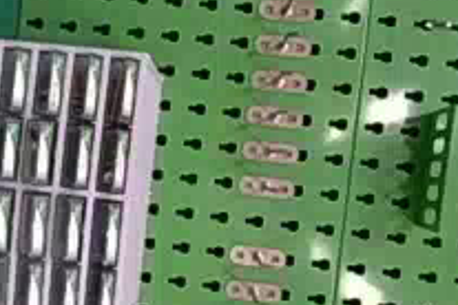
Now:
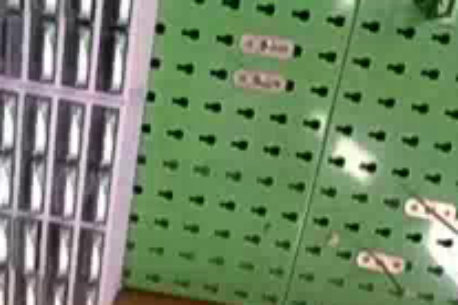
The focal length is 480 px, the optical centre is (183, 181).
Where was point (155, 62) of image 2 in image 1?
[145, 278]
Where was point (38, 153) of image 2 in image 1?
out of view
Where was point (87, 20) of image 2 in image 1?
[74, 261]
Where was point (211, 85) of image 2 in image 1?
[204, 296]
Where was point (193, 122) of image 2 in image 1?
out of view
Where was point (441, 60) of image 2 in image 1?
[436, 263]
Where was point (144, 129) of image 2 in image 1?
out of view
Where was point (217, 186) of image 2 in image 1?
out of view
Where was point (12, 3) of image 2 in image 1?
out of view
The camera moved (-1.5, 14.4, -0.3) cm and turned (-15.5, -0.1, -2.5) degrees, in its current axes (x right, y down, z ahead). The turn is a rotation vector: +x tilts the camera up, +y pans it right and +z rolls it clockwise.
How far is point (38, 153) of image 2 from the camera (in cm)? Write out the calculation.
Match in image 1: out of view, so can't triangulate
Depth by eye ≈ 70.4 cm
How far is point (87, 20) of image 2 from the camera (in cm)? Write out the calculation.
Match in image 1: (74, 261)
Lens distortion: small
Without the rotation = (74, 261) rotated by (15.5, 0.1, 2.5) degrees = (75, 125)
Shift in y = 125 − 20 = 105 px
Pixels from centre = 125 − 181 = -56 px
Depth = (focal length × move down − pixels from centre × move ahead) ÷ shift = (480 × 14.4 − (-56) × (-0.3)) ÷ 105 = (6912 − 16.8) ÷ 105 = 6895.2 ÷ 105 = 65.7 cm
